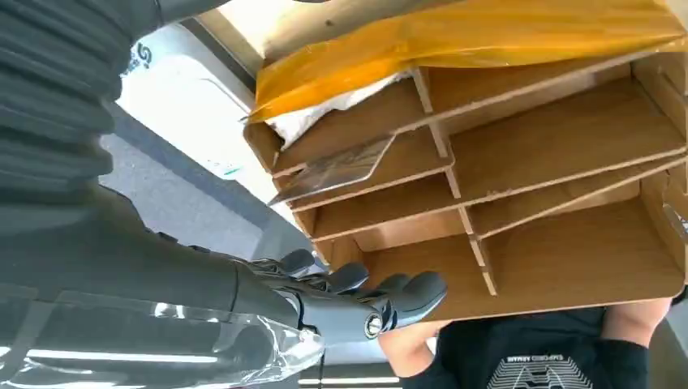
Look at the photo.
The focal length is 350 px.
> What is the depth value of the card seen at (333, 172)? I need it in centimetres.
16.4 centimetres
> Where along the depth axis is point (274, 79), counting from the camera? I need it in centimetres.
20.8 centimetres
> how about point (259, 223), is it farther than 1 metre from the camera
Yes
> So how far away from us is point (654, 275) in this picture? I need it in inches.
7.8 inches
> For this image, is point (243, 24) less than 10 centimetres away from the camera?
No
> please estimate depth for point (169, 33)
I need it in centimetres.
20.3 centimetres
